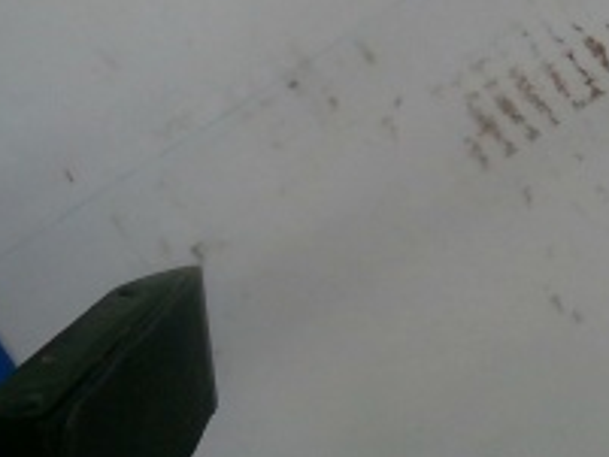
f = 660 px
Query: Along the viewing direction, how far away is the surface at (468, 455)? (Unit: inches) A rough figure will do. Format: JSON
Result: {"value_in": 10}
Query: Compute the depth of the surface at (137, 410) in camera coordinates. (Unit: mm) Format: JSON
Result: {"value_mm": 77}
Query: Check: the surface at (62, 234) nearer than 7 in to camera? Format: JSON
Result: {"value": false}
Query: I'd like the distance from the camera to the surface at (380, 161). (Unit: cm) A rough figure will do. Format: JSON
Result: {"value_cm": 26}
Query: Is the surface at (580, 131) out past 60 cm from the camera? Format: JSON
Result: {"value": false}
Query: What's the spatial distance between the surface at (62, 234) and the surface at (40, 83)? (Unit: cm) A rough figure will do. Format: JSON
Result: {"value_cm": 6}
